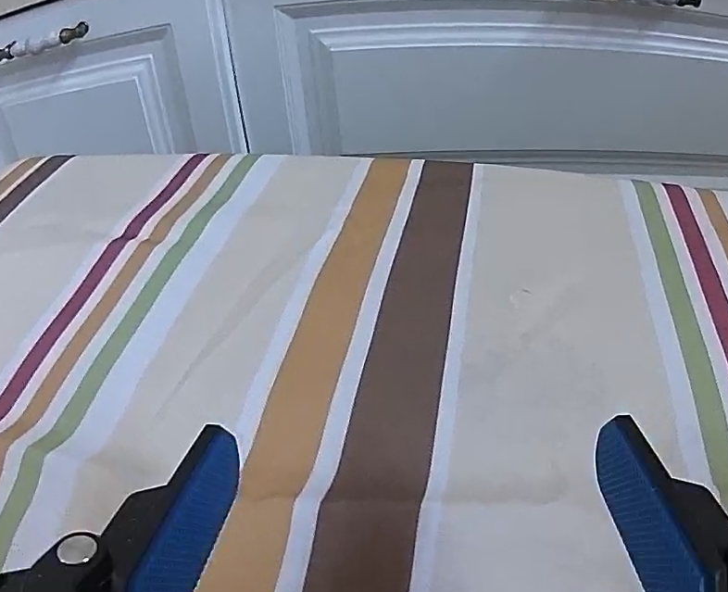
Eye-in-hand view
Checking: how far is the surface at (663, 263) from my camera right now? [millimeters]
It's about 244 mm away.
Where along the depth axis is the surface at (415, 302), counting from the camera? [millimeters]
Close to 240 mm.
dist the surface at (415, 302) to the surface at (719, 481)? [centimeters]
Straight line: 14.1 cm.
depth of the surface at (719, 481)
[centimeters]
15.5 cm or so.
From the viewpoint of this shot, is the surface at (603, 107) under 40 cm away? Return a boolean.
False
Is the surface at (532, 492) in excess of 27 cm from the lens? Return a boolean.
False
